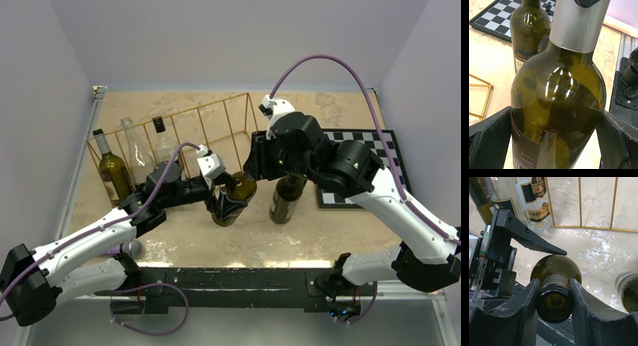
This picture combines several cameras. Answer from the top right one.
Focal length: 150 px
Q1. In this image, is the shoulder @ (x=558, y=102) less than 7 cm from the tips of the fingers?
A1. yes

